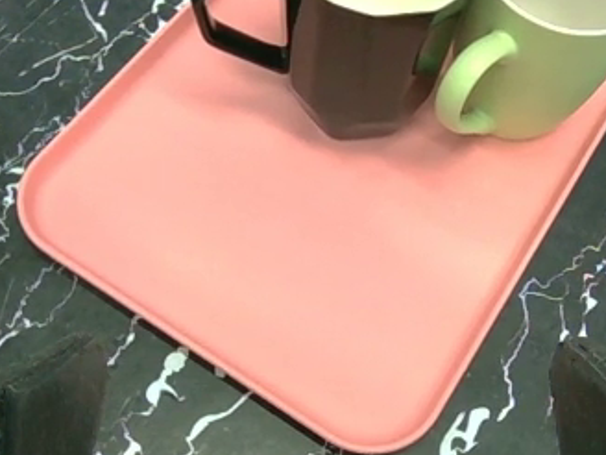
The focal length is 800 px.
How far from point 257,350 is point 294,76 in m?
0.13

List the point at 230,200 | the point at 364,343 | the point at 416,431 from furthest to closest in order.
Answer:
the point at 230,200
the point at 364,343
the point at 416,431

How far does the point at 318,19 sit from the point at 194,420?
0.18 metres

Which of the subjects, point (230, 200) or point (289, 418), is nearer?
point (289, 418)

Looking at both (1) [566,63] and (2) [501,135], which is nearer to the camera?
(1) [566,63]

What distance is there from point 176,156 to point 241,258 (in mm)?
63

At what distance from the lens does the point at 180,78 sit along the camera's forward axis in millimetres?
422

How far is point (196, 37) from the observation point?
434 millimetres

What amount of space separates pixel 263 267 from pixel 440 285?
0.09m

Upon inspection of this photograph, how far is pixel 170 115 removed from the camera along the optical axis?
41.3 centimetres

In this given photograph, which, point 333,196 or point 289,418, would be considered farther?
point 333,196

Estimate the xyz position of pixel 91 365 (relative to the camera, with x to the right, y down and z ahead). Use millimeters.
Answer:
(-37, 25, 145)

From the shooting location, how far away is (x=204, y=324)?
14.41 inches

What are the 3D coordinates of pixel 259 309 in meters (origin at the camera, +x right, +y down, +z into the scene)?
(-0.019, 0.038, 0.370)

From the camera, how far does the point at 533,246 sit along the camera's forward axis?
1.260 ft

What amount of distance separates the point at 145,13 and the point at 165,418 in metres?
0.22

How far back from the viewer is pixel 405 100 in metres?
0.37

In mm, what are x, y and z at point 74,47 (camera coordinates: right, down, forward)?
(-118, -94, 431)

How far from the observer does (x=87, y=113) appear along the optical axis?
40.0 cm

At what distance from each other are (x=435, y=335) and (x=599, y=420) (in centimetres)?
25.4

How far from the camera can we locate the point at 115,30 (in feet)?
1.44

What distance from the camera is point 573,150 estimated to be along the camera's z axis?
416mm

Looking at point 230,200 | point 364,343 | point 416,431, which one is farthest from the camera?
point 230,200
